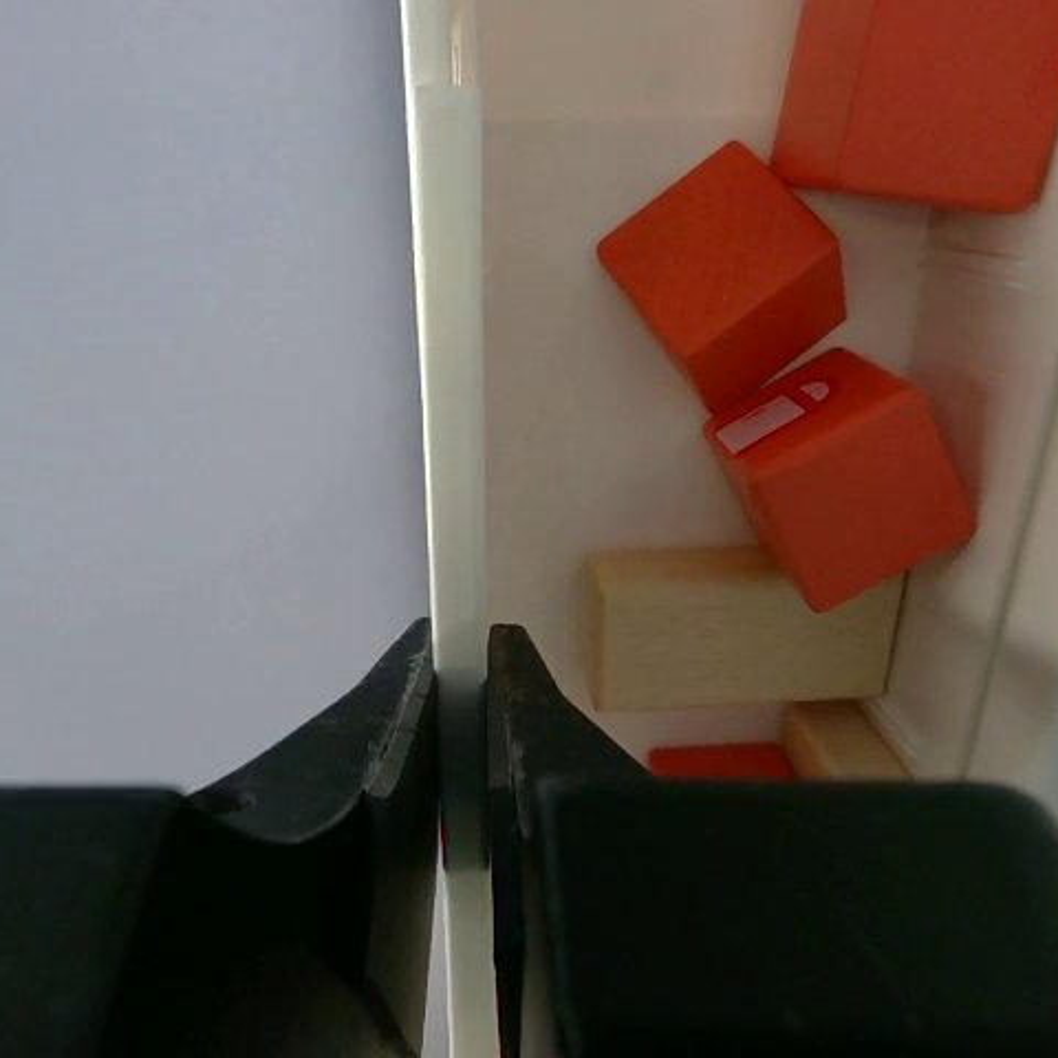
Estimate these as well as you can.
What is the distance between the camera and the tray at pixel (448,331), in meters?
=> The photo places the tray at pixel (448,331) at a depth of 0.107 m.
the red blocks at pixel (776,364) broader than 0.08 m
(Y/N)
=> N
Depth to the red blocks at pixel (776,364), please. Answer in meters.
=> In this image, the depth of the red blocks at pixel (776,364) is roughly 0.167 m.
